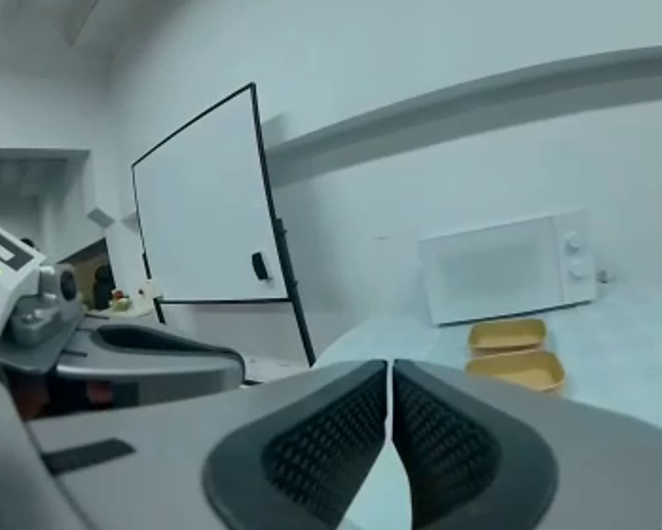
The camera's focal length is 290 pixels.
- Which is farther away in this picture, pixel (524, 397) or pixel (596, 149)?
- pixel (596, 149)
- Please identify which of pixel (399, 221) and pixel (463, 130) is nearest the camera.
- pixel (463, 130)
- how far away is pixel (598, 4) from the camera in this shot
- around 0.433m
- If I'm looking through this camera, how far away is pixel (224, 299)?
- around 1.403m
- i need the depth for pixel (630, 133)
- around 0.587m
